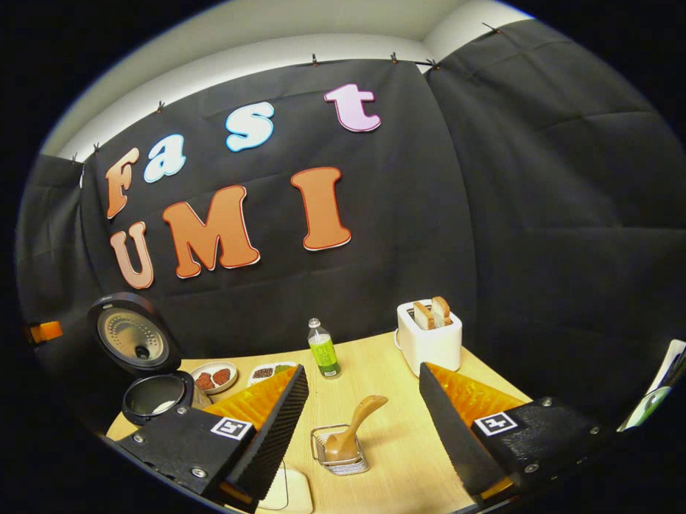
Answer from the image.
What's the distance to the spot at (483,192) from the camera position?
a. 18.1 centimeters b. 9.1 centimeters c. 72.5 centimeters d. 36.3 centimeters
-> c. 72.5 centimeters
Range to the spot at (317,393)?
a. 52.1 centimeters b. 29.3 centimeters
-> a. 52.1 centimeters
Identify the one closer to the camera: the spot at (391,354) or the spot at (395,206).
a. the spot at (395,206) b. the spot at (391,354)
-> b. the spot at (391,354)
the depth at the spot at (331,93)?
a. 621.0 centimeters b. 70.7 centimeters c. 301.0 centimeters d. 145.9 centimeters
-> b. 70.7 centimeters
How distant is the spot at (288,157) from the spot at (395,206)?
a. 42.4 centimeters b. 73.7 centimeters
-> a. 42.4 centimeters
